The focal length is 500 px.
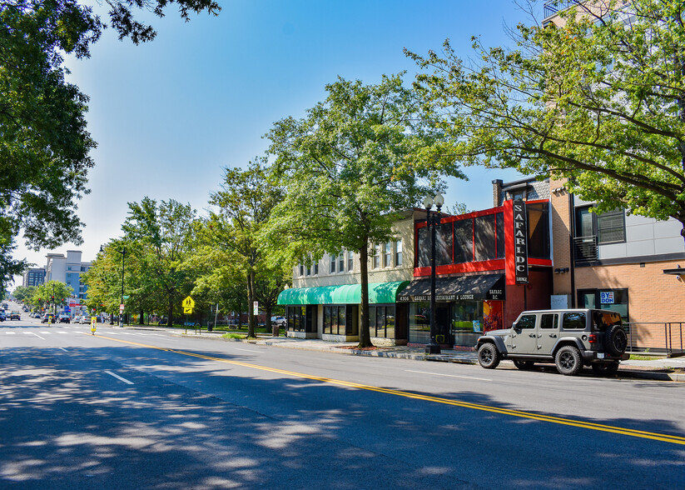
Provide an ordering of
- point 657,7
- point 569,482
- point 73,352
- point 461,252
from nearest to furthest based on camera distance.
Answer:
point 569,482
point 657,7
point 73,352
point 461,252

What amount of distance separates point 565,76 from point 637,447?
10536 millimetres

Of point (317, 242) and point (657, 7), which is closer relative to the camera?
point (657, 7)

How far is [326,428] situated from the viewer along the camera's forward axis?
23.3 ft

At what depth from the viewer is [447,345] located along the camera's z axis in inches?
1002

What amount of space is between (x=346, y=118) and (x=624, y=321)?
1569cm

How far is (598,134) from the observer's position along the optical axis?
14.1 metres

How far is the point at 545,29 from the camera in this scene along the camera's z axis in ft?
46.6

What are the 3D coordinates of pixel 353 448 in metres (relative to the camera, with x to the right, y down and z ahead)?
(0.13, 2.47, 6.08)

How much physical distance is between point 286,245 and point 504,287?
38.2 feet

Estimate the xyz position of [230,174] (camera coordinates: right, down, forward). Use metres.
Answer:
(-8.03, -5.03, 35.75)

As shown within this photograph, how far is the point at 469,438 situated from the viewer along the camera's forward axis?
6.56 m

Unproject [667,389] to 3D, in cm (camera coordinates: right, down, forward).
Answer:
(779, 347, 1200)

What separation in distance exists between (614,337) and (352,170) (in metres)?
14.3

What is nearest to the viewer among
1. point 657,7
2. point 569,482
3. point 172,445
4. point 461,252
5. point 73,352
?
point 569,482

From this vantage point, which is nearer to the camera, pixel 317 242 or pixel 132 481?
pixel 132 481

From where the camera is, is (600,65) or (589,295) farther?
(589,295)

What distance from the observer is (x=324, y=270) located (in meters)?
36.7

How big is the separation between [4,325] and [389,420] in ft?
254

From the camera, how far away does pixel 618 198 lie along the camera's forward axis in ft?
54.3

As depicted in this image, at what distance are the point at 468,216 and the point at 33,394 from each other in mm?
20474

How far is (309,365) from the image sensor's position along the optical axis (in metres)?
16.6

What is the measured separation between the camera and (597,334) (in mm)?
14117
